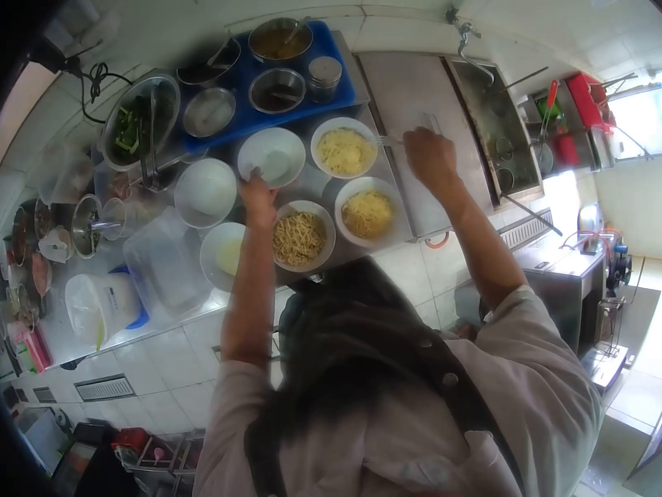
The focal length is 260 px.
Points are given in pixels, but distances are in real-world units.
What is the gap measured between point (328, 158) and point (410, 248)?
1.19 metres

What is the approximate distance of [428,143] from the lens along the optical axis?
37.5 cm

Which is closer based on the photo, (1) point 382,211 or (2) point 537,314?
(2) point 537,314

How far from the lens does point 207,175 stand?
51.1 cm

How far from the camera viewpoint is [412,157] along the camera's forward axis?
1.274 feet

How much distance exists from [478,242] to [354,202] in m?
0.30

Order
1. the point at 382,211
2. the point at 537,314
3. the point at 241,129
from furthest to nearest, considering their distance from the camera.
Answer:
1. the point at 382,211
2. the point at 241,129
3. the point at 537,314

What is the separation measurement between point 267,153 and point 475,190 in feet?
2.04

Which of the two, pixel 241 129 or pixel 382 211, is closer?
pixel 241 129

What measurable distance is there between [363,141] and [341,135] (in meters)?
0.06

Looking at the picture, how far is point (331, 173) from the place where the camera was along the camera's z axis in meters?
0.56

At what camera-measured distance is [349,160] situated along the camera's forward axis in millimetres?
559

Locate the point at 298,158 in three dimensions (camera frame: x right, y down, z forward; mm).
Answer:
(-80, -211, 571)

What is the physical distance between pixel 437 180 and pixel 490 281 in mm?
185

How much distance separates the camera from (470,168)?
68.5 cm

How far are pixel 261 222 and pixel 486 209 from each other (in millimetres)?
670

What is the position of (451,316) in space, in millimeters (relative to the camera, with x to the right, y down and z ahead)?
(861, 499, 1649)

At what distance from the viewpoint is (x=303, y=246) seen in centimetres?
55.7

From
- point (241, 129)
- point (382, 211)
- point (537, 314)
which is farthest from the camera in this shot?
point (382, 211)

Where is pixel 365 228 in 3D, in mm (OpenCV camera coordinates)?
(79, -46, 573)

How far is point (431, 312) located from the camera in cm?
165.2

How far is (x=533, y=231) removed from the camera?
6.073 feet
